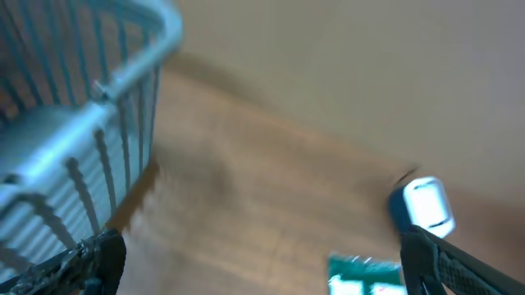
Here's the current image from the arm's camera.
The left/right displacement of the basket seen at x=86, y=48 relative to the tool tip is 25 cm left.
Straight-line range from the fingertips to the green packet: 45 cm.
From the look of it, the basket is 38 cm from the camera.
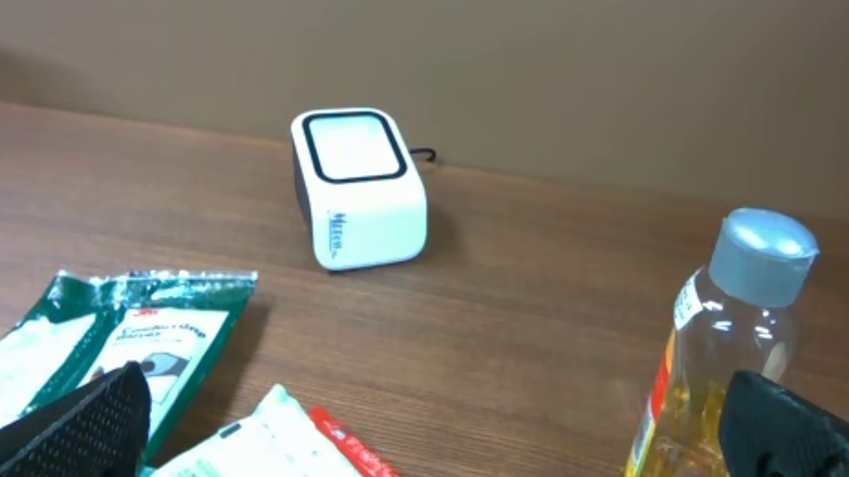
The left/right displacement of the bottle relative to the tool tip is 11 cm right.
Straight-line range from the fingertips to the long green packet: 30 cm.
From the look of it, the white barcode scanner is 45 cm from the camera.
